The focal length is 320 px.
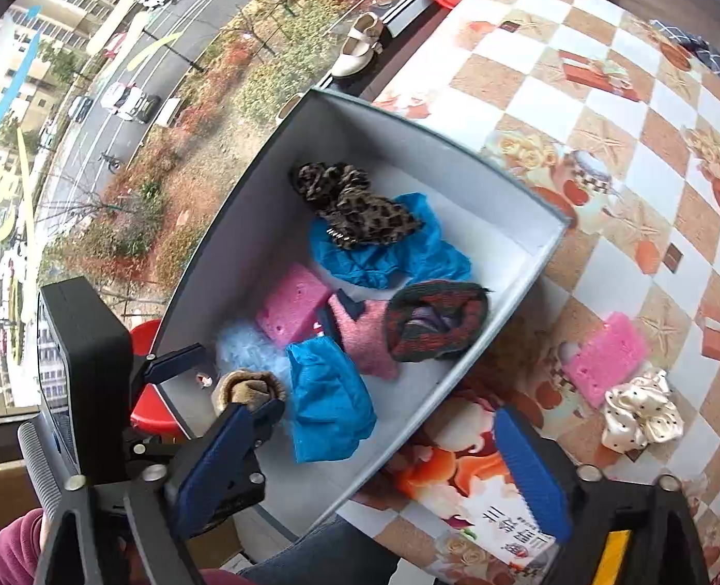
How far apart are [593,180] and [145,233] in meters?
2.98

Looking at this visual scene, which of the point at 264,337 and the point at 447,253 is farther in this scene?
the point at 264,337

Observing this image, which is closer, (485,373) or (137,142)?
(485,373)

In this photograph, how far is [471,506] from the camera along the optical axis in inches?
6.74

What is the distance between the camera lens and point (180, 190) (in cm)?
213.2

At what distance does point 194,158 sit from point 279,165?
8.037ft

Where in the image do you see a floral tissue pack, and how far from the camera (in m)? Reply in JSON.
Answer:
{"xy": [477, 502], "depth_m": 0.170}

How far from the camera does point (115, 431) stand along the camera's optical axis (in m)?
0.09

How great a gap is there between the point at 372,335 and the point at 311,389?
66 millimetres

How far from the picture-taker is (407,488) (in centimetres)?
19.0

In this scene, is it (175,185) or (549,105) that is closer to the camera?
(549,105)

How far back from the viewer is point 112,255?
2583 millimetres

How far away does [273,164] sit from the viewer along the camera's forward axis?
23.2 cm

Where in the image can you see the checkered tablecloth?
[626,118]

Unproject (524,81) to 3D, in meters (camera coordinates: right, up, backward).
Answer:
(0.164, 0.222, -0.243)

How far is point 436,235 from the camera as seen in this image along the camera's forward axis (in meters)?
0.22

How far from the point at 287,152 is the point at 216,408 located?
22.3cm

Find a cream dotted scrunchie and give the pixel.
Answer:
(642,413)

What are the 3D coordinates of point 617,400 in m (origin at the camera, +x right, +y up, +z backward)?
(0.186, -0.074, -0.164)

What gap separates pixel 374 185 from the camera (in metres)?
0.29

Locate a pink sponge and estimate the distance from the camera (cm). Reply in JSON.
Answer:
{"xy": [606, 356], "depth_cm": 18.9}
